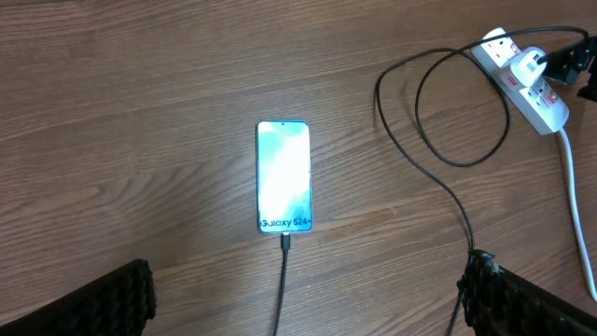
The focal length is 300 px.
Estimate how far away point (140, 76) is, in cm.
41.5
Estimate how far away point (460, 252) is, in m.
0.482
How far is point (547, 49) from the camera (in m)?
0.568
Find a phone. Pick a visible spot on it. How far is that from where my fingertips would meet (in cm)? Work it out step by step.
Where the fingertips would meet: pixel (296, 275), depth ~ 9.5 cm
Phone: pixel (284, 206), depth ~ 42.4 cm
Forward = object depth - fingertip depth = 42.4 - 9.5 = 32.9 cm
Right of the fingertips ~ -1.9 cm
Down from the fingertips ~ 2.0 cm
Total distance = sqrt(forward**2 + right**2 + down**2) = sqrt(32.9**2 + (-1.9)**2 + 2.0**2) = 33.0 cm
